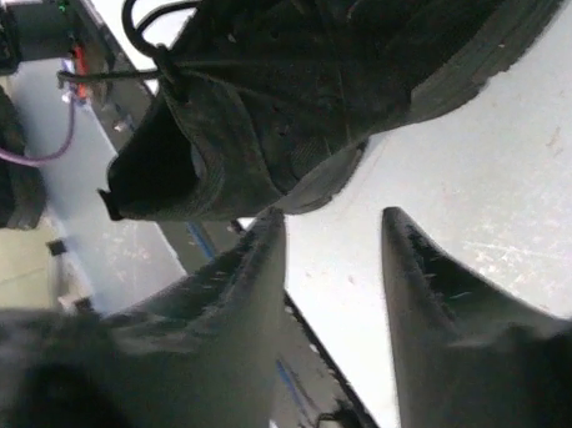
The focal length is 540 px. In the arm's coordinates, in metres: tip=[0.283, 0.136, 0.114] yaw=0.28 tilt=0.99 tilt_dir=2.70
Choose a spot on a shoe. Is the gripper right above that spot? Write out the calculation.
Shoe: at (362, 15)
Where the gripper would land: (536, 142)
Error right in the picture ≈ -0.025 m
Error up in the picture ≈ 0.052 m
Picture right, in the arm's axes = (cos(yaw), sin(yaw)) = (cos(0.28), sin(0.28)) = (0.961, 0.276)
Picture up, in the arm's axes = (-sin(yaw), cos(yaw)) = (-0.276, 0.961)
Move = error right · picture right + error up · picture up = -0.025 · (0.961, 0.276) + 0.052 · (-0.276, 0.961) = (-0.038, 0.043) m
Target = tip + move = (0.283, 0.136) + (-0.038, 0.043) = (0.245, 0.179) m
Distance to move = √((-0.038)² + 0.043²) = 0.057 m
Lined up (within 0.02 m)? 0.057 ≥ 0.02, so no
